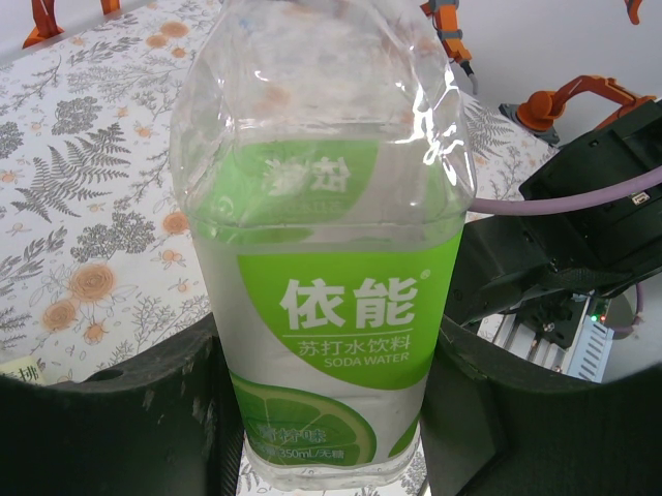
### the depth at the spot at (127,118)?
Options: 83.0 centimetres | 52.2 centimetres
52.2 centimetres

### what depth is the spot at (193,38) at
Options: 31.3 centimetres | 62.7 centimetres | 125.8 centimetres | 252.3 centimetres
62.7 centimetres

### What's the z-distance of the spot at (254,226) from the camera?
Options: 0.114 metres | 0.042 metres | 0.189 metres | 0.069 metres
0.069 metres

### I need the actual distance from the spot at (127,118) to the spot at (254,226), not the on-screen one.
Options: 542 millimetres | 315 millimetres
542 millimetres

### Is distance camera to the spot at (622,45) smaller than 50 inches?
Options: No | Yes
Yes

